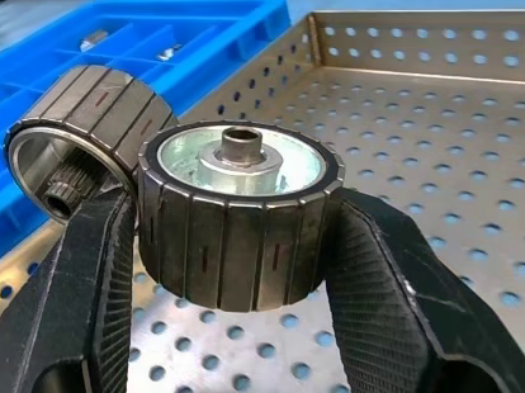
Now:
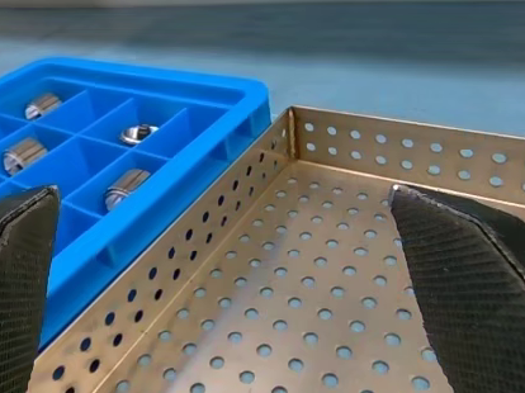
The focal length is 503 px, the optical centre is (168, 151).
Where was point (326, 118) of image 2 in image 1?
[343, 19]
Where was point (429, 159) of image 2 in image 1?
[444, 47]
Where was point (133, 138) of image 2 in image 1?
[168, 57]
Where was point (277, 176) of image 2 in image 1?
[300, 81]
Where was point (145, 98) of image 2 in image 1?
[180, 22]
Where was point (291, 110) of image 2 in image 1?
[311, 16]
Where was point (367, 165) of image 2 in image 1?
[387, 62]
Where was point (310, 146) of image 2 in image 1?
[332, 51]
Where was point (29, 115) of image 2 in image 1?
[84, 50]
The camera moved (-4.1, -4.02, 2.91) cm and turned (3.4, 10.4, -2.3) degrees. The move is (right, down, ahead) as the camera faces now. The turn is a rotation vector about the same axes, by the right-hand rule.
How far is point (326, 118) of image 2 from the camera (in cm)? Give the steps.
In image 1: (343, 19)
Lens distortion: small
Corrected for the turn = (343, 19) rotated by (-3.4, -10.4, 2.3) degrees = (248, 61)
Parallax in x = 248 - 326 = -78 px
Pixels from centre = 248 - 168 = 80 px
Depth = (focal length × move right - pixels from centre × move ahead) / parallax = (503 × (-4.1) - 80 × 2.91) / (-78) = (-2062.3 - 232.8) / (-78) = -2295.1 / (-78) = 29.4 cm
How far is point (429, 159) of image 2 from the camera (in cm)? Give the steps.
In image 1: (444, 47)
Lens distortion: small
Corrected for the turn = (444, 47) rotated by (-3.4, -10.4, 2.3) degrees = (336, 93)
Parallax in x = 336 - 429 = -93 px
Pixels from centre = 336 - 168 = 168 px
Depth = (focal length × move right - pixels from centre × move ahead) / parallax = (503 × (-4.1) - 168 × 2.91) / (-93) = (-2062.3 - 488.88) / (-93) = -2551.18 / (-93) = 27.4 cm
